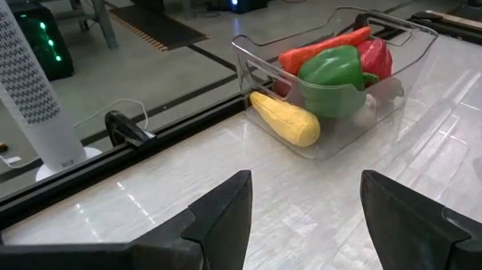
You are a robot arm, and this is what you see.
Question: Compared with panning left, does panning the camera right carry less or more chance of the pepper at (332, 69) blocking the middle of the view?
Answer: More.

Question: If you counted objects on each side of the photo's vertical midline, which side's count, left or right, would include the pepper at (332, 69)?
Answer: Right.

